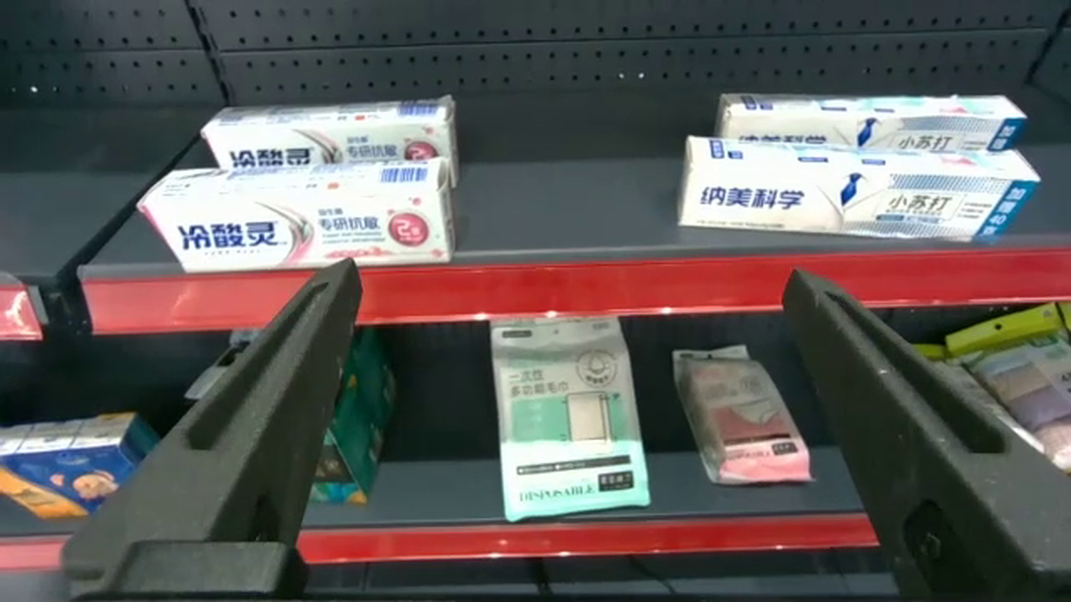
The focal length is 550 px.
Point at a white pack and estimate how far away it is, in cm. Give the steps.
Position in the image: (954, 124)
Edge pixels: (718, 122), (1025, 124)
Size in pixels = √((1025 - 718)² + (124 - 122)²) = 307 px
Actual size ≈ 22.7 cm
Distance from the camera = focal length · actual size / size in pixels = 550 · 22.7 / 307 = 40.7 cm
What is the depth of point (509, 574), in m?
0.94
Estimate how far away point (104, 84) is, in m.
0.58
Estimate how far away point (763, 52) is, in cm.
58.2
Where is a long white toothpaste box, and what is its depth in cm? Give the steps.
Position in the image: (763, 186)
Edge pixels: (684, 182), (1028, 197)
Size in pixels = √((1028 - 684)² + (197 - 182)²) = 344 px
Actual size ≈ 22.2 cm
Distance from the camera = focal length · actual size / size in pixels = 550 · 22.2 / 344 = 35.5 cm
